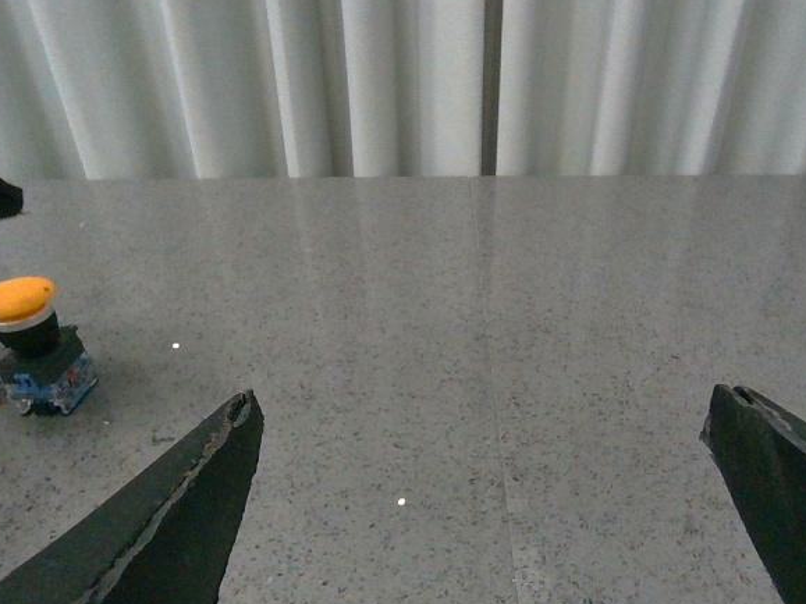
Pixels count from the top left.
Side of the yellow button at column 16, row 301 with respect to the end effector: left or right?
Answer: Left
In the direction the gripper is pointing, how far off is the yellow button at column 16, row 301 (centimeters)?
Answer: 17.3 cm
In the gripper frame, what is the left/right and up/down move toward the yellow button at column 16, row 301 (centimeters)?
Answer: Left by 22.7 cm, down by 8.6 cm
